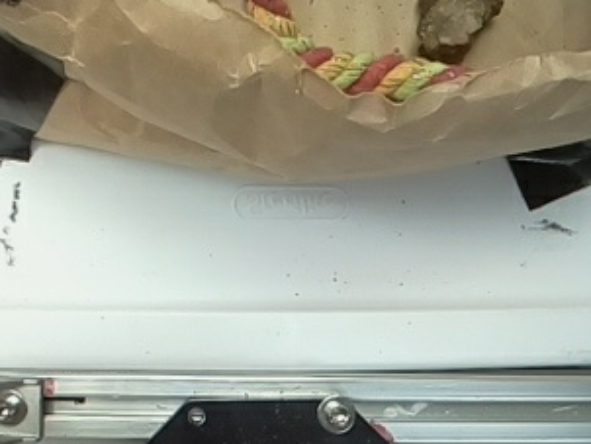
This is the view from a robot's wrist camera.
1. From where this photo was taken, how far away is the spot at pixel (259, 45)?
15.9cm
2. Judging from the image, how far is the spot at pixel (458, 106) from the spot at pixel (545, 182)?
15.7cm
3. Am I right that the spot at pixel (458, 106) is closer to the camera than the spot at pixel (545, 182), or not?
yes
4. How far from the camera would you say the spot at pixel (335, 12) is?
30.4cm
